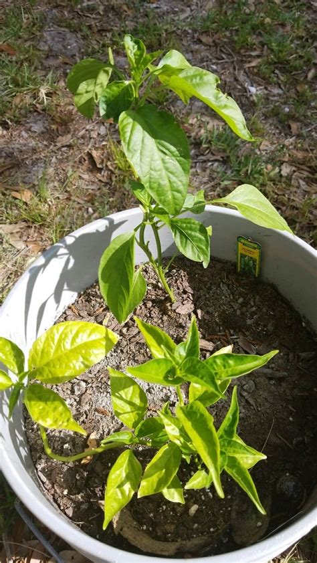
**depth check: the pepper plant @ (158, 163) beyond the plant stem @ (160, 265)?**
no

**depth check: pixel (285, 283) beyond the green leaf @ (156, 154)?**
yes

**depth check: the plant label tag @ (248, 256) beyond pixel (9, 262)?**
no

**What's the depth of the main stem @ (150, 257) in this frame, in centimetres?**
about 74.6 centimetres

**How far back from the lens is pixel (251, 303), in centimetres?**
about 80.6 centimetres

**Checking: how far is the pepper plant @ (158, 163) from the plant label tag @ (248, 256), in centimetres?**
about 21.5 centimetres

